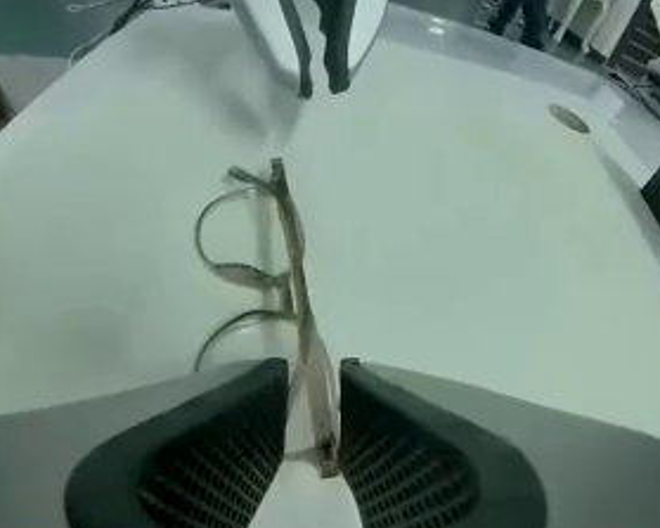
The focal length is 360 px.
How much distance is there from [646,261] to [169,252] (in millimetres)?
327

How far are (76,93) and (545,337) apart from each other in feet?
1.11

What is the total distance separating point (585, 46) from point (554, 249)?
4.02 metres

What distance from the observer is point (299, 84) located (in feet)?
0.48

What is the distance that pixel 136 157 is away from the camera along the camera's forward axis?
18.6 centimetres

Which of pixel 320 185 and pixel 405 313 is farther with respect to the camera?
pixel 320 185

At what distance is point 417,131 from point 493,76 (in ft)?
0.69

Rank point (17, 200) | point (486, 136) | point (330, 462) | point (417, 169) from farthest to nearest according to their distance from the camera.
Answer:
point (486, 136) → point (417, 169) → point (17, 200) → point (330, 462)

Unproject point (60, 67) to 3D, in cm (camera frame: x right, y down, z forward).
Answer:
(-97.1, -65.2, 94.6)

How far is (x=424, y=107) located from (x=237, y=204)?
0.20 meters

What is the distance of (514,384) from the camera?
0.16 meters

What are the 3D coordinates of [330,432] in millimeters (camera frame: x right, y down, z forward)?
(0, 65, 137)

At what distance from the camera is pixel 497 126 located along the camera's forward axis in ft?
0.98

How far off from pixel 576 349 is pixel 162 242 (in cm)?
21.9

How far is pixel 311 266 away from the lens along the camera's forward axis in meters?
0.17

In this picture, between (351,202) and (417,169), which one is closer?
(351,202)

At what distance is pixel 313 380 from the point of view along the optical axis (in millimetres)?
144

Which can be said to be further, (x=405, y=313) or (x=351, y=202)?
(x=351, y=202)

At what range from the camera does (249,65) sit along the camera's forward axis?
269mm

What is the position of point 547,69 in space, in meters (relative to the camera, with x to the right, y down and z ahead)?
(0.623, -0.513, 0.814)

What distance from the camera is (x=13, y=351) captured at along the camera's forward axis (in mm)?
117

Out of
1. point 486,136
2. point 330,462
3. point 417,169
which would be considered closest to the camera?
point 330,462

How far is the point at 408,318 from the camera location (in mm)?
169
